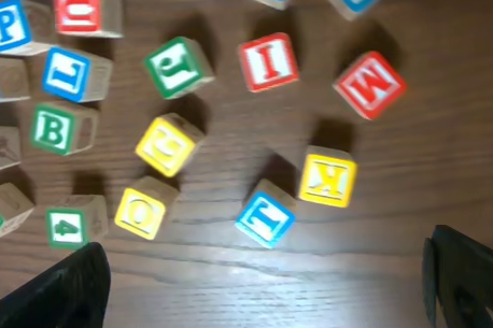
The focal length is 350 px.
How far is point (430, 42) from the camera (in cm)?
22.5
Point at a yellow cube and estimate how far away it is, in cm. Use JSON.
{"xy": [329, 172], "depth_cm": 21.7}
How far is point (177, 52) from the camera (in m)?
0.217
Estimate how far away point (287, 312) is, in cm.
27.0
